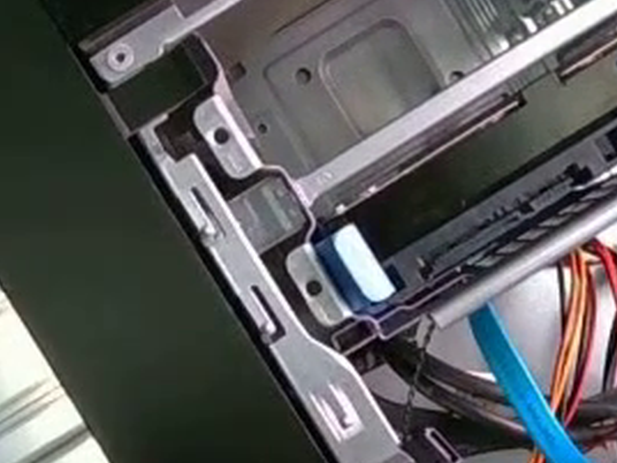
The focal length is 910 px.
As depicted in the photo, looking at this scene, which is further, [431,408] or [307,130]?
[307,130]

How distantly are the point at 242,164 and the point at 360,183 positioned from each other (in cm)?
2.6

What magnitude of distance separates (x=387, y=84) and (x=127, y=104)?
0.181 meters

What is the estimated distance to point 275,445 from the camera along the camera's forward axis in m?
0.169

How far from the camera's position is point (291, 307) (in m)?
0.186

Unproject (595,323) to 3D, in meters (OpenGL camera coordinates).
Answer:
(0.091, -0.030, -0.291)

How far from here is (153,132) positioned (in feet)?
0.577

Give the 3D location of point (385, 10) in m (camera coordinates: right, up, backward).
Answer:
(0.028, 0.081, -0.341)

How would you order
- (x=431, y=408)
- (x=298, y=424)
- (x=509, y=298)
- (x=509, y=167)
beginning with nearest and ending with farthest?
1. (x=298, y=424)
2. (x=509, y=167)
3. (x=431, y=408)
4. (x=509, y=298)

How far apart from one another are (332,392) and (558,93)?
77 millimetres

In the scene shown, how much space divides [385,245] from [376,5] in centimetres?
17.5

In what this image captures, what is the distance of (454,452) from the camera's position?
0.262 metres

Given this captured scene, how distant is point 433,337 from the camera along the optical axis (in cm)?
33.8

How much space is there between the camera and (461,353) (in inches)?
13.34

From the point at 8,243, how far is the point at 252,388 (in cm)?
5.3

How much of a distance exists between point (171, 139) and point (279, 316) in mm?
41

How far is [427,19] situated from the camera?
0.341 m

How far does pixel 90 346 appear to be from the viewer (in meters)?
0.169

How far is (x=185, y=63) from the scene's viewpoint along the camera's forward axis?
0.173 metres

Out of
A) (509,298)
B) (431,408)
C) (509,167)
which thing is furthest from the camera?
(509,298)

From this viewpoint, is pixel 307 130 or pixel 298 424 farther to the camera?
pixel 307 130

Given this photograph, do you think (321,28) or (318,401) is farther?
(321,28)

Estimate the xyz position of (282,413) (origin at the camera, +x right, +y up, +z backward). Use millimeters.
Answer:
(-5, -34, -169)
